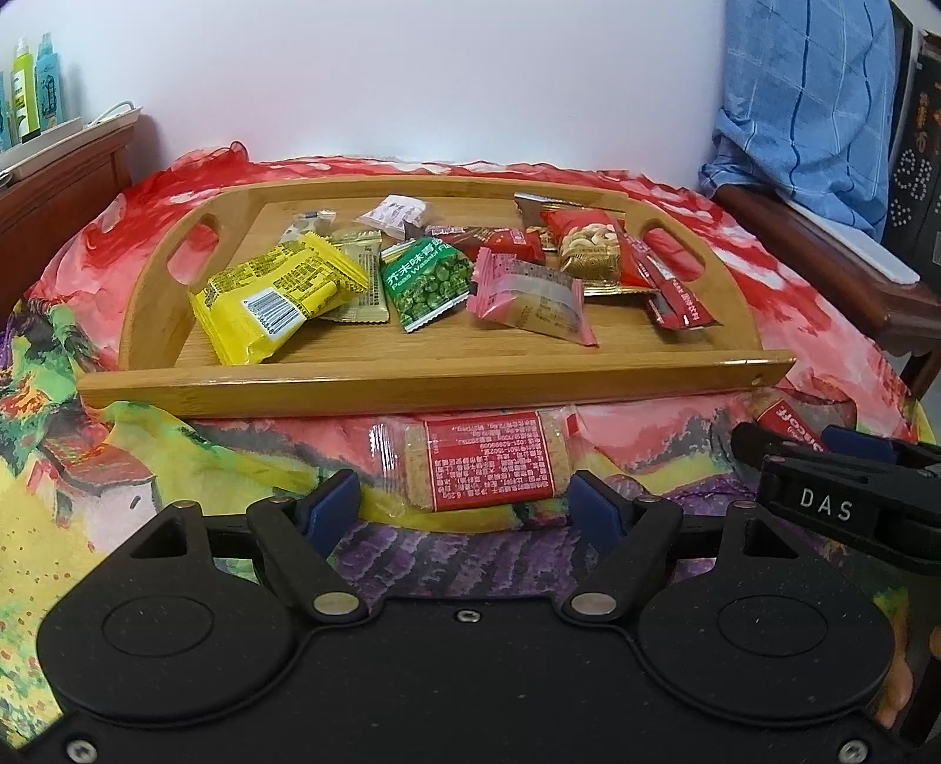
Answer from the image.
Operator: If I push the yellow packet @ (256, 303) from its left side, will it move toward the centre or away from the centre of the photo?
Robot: toward the centre
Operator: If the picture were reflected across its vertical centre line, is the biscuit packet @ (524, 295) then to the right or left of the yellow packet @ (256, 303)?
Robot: left
